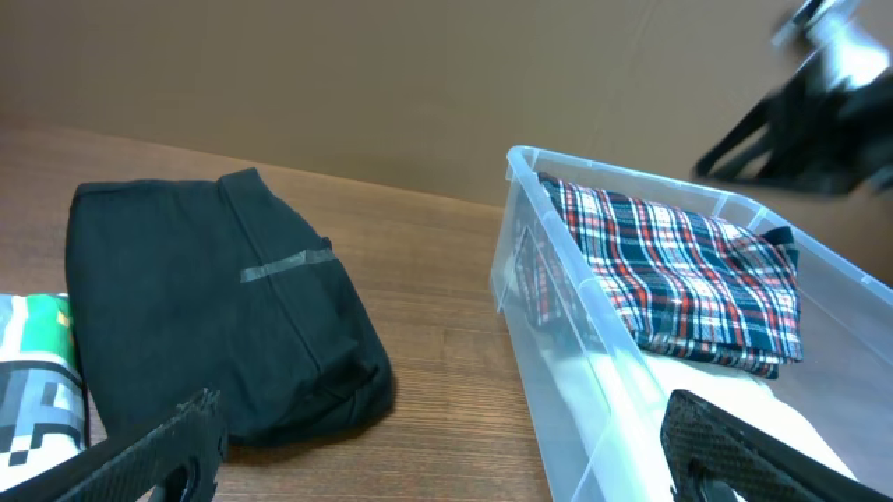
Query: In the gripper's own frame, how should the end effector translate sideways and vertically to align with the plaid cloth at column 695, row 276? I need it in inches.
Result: right by 8; down by 4
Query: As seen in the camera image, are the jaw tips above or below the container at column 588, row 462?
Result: above
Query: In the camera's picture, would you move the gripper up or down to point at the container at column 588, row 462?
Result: down
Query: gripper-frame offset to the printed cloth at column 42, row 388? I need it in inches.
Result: left by 8; down by 4; forward by 4
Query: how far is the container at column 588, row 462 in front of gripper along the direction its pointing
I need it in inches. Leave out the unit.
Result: 3
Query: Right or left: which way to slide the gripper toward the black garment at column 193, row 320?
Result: left
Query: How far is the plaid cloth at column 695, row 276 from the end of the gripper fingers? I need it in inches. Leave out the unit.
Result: 14
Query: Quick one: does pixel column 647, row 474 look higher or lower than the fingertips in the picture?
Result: lower
